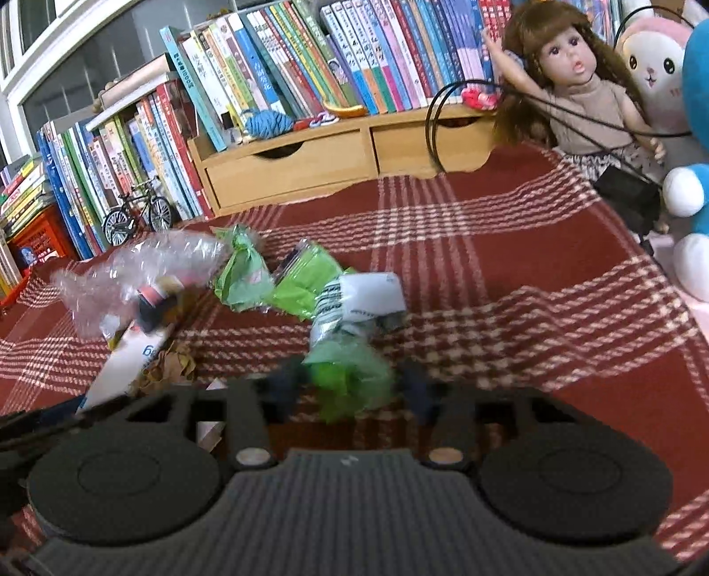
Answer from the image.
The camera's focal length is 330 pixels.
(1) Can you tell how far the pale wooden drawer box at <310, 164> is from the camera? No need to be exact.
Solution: Approx. 0.43m
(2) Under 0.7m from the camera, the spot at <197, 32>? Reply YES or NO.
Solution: YES
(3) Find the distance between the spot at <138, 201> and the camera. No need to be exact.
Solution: Approx. 0.49m
